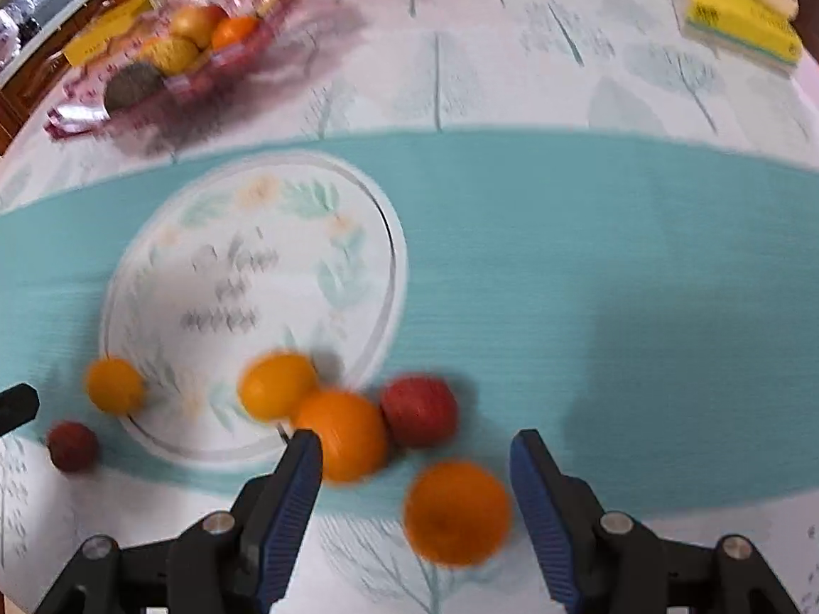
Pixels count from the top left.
**How far apart are the small orange at x=276, y=385 and the red fruit at x=420, y=410 in real space, point to point in centimetres?**
around 6.1 cm

**Does the red fruit have a width larger than 1 cm?**
yes

**Tell me the distance between the camera and the red fruit. Report lengths in centimetres.**
around 16.3 cm

